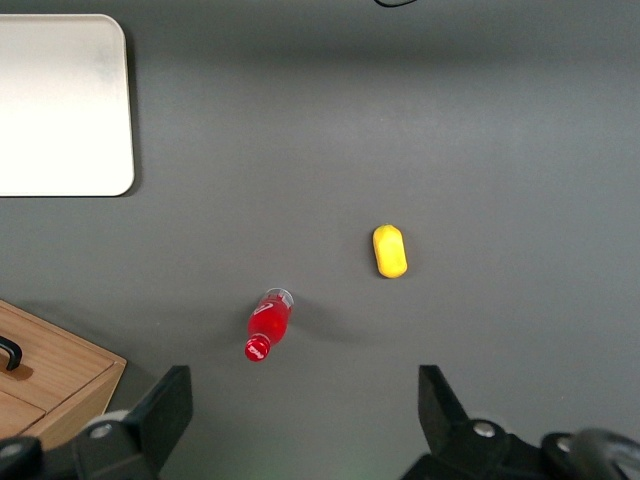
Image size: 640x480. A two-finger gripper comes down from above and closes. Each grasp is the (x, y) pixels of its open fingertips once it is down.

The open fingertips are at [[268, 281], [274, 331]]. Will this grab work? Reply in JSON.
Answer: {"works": false, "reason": "finger_hits_object"}

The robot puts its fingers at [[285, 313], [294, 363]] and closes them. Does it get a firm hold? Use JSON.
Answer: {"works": false, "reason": "misses"}

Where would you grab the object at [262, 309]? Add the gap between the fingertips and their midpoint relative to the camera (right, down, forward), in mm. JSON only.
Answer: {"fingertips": [[232, 340], [289, 341]], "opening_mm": 71, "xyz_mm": [-79, 124, 476]}

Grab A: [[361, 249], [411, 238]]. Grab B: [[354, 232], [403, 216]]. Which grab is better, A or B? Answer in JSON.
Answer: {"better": "A", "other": "slips"}

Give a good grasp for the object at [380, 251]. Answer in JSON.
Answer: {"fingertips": [[368, 254], [407, 245]]}

